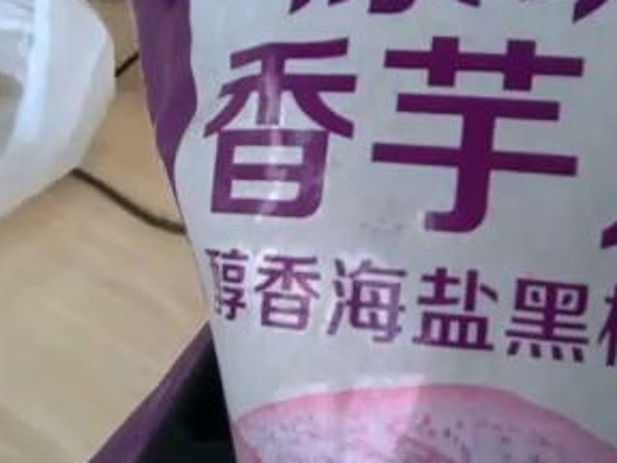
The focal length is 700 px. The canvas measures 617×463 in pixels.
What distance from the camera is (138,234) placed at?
1.369 ft

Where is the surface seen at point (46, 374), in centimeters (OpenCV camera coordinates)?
(-11.4, 6.4, 33.3)

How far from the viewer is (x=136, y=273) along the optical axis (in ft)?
1.28

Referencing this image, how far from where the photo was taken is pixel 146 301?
37.1 centimetres

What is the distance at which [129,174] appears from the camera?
0.47 metres

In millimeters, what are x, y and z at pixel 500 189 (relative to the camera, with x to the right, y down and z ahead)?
(17, -4, 62)

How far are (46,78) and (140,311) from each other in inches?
6.43

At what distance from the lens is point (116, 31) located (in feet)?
2.17

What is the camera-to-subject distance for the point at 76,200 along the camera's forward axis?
1.455 ft

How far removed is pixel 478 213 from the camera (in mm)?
62

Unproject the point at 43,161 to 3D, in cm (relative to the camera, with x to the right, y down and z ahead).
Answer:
(-14.0, -3.7, 41.1)

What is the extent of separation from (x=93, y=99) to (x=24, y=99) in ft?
0.12

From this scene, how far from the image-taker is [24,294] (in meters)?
0.38

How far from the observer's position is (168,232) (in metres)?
0.42
